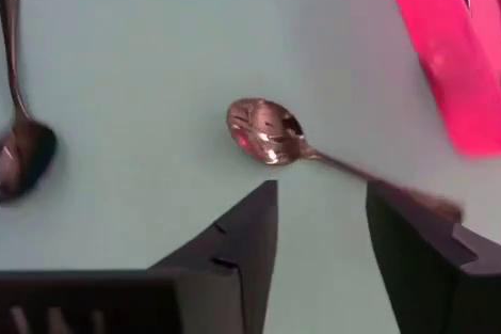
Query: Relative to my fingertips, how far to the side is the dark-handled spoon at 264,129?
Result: left by 33 mm
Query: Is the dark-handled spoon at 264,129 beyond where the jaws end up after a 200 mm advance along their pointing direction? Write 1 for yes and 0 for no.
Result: 0
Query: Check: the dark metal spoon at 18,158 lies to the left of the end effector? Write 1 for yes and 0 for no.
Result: 1
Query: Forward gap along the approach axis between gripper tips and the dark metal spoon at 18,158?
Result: about 79 mm
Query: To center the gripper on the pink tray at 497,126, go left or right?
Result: right
